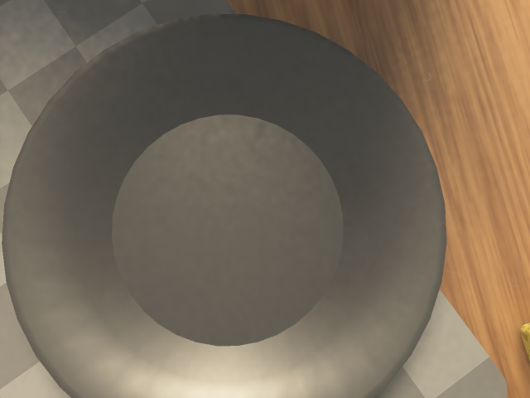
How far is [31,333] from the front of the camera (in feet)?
0.625

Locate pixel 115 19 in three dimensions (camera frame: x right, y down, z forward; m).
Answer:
(-0.063, -0.076, 0.227)

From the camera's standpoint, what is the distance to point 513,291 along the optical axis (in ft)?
0.708

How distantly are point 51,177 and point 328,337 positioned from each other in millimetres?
121

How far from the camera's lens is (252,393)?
19.6cm

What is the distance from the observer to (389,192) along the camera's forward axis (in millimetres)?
206

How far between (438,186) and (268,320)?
82mm

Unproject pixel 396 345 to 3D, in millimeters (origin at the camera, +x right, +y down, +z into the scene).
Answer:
(47, 53, 192)

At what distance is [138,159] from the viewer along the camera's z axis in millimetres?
215

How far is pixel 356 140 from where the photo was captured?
0.210m

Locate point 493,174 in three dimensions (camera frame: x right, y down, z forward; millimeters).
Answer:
(95, -10, 222)

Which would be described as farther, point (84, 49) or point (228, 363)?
point (84, 49)

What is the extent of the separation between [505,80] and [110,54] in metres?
0.163

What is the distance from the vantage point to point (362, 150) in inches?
8.24

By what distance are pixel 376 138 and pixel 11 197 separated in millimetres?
139

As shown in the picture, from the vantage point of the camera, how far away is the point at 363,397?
18.9 centimetres

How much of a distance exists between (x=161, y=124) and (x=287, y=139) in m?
0.051

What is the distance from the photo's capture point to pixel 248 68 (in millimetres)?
212

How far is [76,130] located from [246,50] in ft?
0.238
